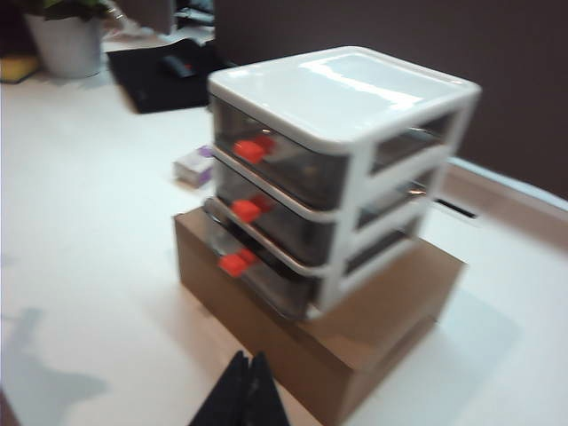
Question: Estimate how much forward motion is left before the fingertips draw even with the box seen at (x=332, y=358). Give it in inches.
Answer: It's 5.2 inches.

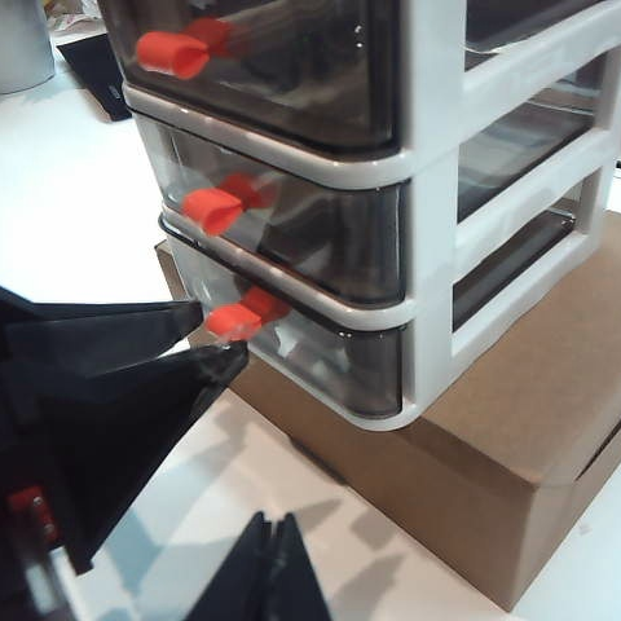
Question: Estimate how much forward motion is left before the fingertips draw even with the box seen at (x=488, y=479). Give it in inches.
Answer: It's 3.3 inches.

